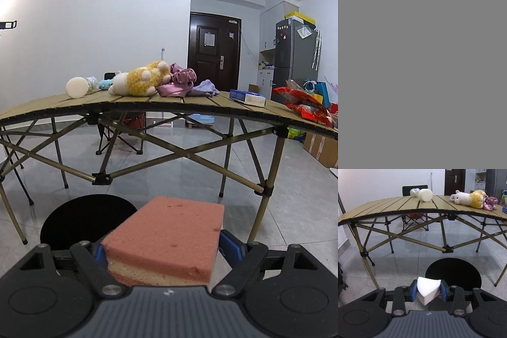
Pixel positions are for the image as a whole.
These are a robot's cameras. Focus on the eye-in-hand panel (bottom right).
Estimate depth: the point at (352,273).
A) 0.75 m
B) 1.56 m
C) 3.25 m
A)
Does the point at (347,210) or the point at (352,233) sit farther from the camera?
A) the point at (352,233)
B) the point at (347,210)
B)
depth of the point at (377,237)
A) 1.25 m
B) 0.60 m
A)
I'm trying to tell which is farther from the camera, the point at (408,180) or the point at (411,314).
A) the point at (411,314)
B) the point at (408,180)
B)
